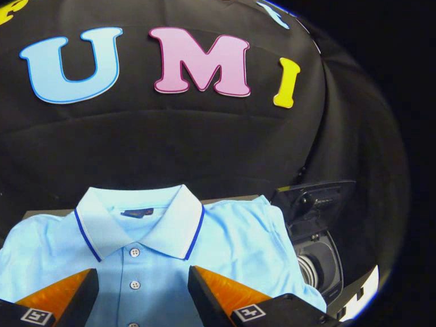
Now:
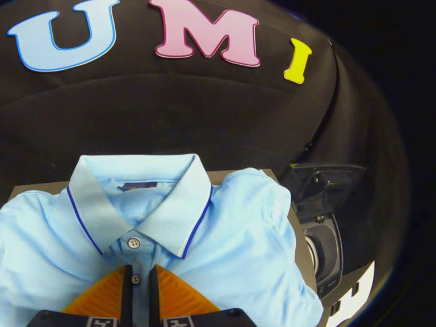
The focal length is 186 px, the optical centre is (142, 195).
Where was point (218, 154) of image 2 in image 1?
[214, 186]
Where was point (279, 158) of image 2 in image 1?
[272, 185]
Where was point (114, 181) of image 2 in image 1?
[117, 209]
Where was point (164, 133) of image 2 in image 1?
[163, 167]
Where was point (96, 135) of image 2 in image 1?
[100, 169]
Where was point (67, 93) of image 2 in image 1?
[74, 127]
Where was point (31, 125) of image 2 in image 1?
[39, 155]
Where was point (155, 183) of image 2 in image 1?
[152, 209]
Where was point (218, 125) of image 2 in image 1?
[213, 158]
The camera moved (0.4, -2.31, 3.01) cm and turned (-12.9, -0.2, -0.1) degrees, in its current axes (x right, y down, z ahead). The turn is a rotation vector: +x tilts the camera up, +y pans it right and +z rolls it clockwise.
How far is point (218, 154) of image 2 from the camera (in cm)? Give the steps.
Match in image 1: (214, 186)
Lens distortion: too large to triangulate
Depth: about 74.6 cm
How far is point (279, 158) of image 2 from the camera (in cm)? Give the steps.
Match in image 1: (272, 185)
Lens distortion: too large to triangulate
Depth: about 79.6 cm
